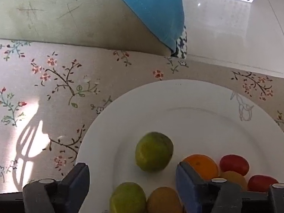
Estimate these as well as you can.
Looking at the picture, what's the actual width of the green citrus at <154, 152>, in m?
About 0.030 m.
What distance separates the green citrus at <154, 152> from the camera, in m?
About 0.219 m.
